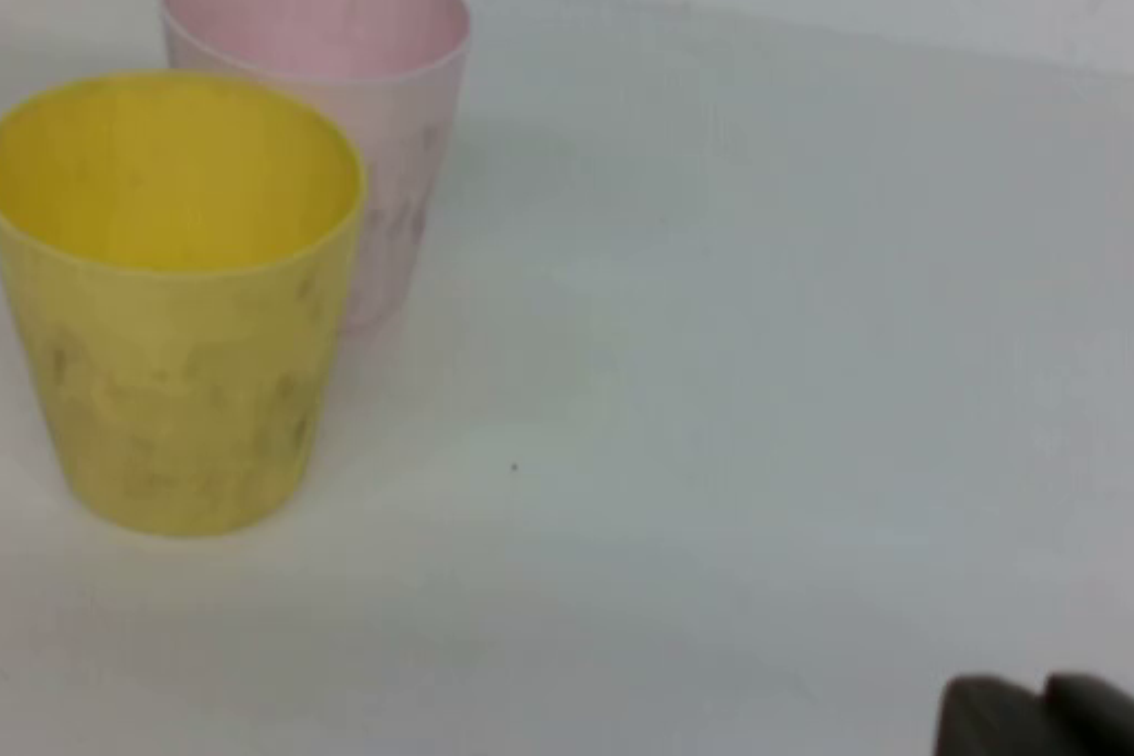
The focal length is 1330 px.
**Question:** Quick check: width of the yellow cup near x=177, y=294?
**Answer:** 70 mm.

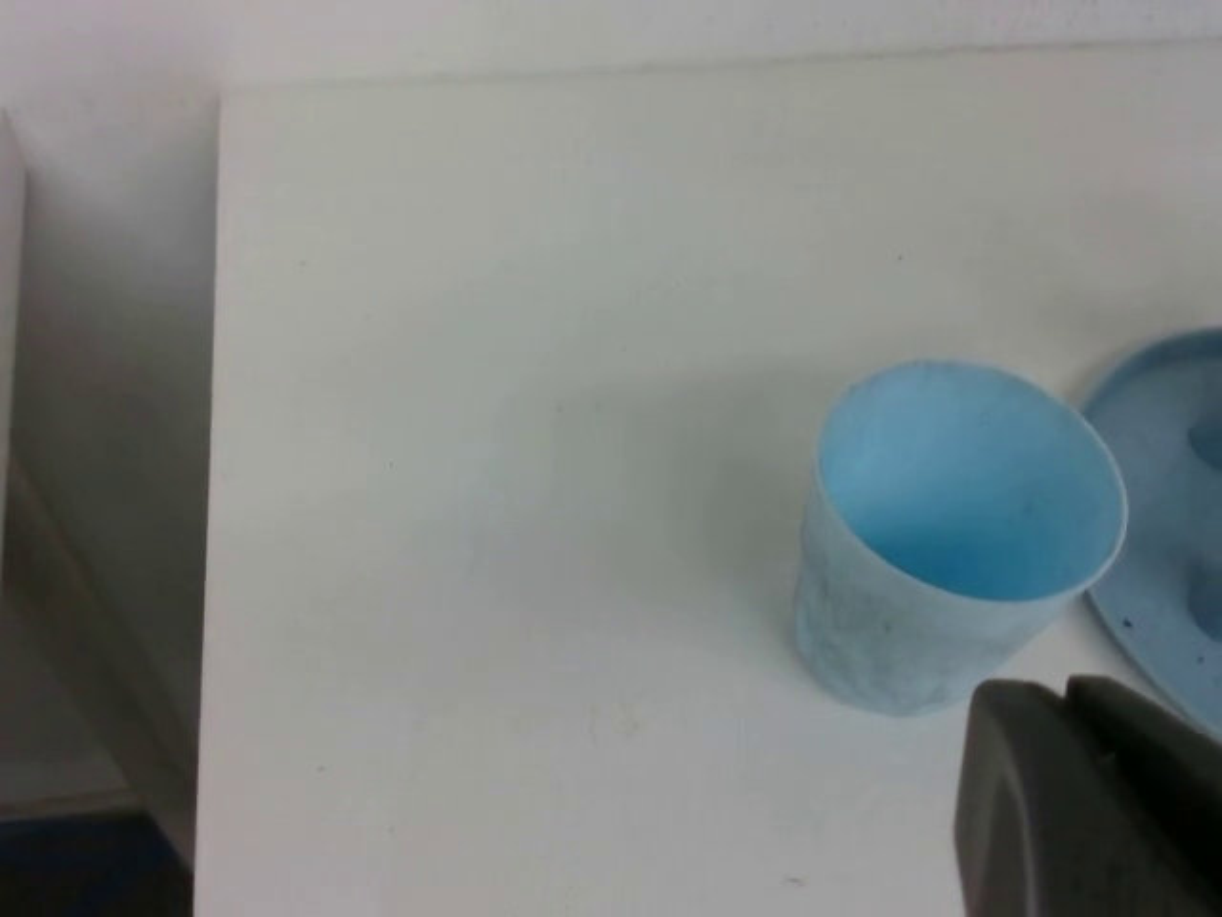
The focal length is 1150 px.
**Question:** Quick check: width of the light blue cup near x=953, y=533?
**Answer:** 77 mm.

